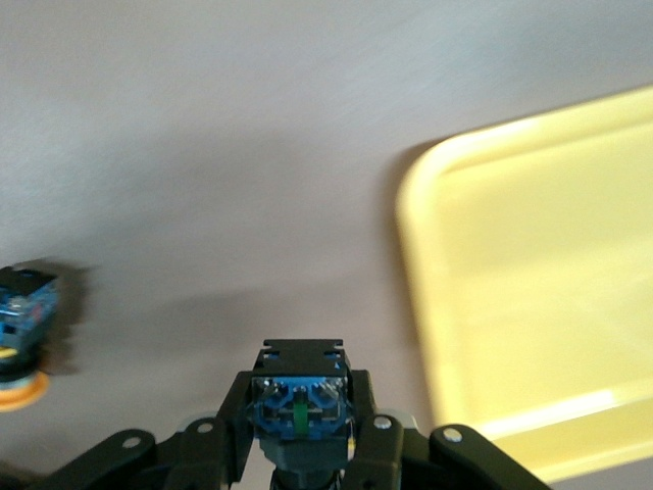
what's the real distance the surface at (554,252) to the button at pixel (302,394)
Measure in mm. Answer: Approximately 219 mm.
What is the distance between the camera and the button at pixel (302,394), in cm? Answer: Approximately 13 cm.
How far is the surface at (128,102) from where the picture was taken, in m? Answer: Approximately 0.22 m.
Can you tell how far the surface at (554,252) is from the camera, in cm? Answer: Approximately 27 cm.
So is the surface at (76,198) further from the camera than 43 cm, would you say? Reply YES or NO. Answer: NO.
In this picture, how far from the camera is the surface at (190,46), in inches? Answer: Approximately 8 in.
